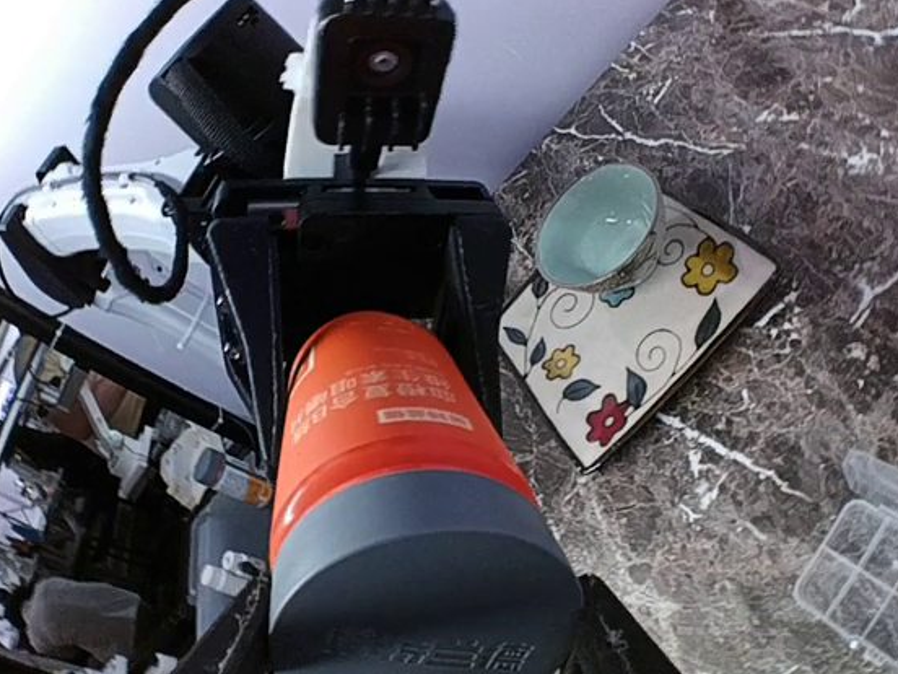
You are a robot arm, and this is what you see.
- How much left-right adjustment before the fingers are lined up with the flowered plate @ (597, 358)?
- It's 13.9 cm right.
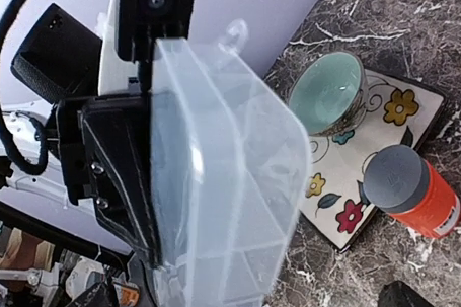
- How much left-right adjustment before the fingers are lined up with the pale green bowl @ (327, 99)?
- It's 10.5 cm right.
